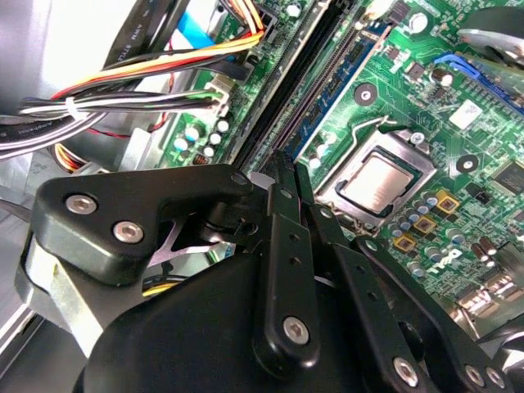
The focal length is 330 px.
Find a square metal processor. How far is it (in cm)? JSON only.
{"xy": [381, 180], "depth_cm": 19.0}
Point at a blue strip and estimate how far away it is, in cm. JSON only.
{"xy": [190, 29], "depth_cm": 12.4}
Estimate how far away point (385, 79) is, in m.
0.165
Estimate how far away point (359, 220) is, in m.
0.208
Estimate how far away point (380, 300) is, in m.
0.086
